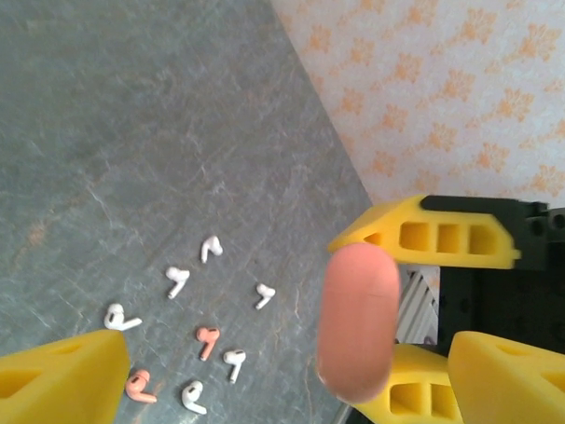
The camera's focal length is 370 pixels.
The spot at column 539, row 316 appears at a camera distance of 140 mm.
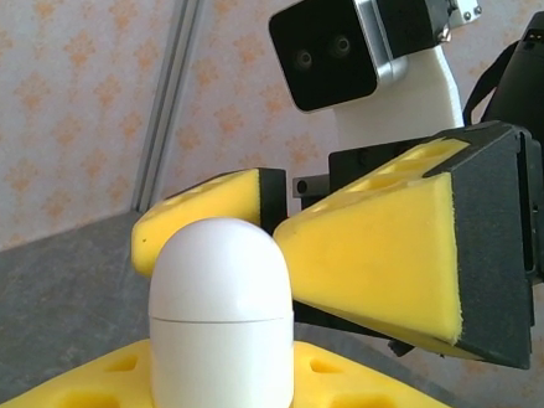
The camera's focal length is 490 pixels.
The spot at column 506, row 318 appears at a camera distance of 118 mm.
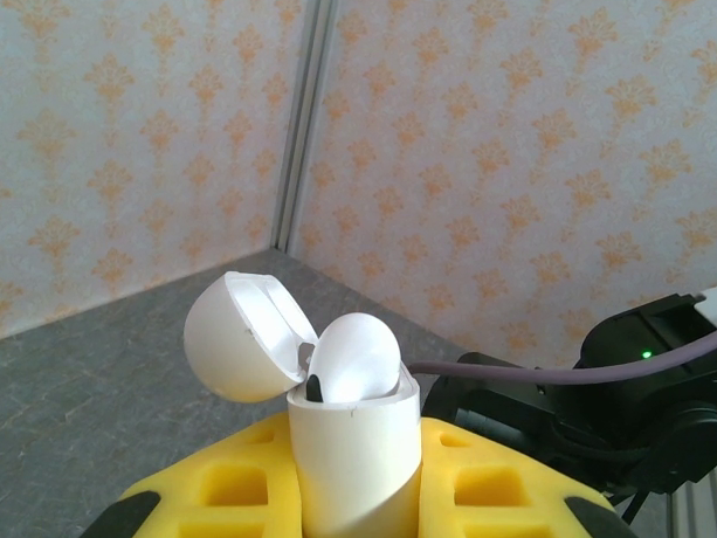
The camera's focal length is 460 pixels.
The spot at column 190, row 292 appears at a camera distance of 687 mm.
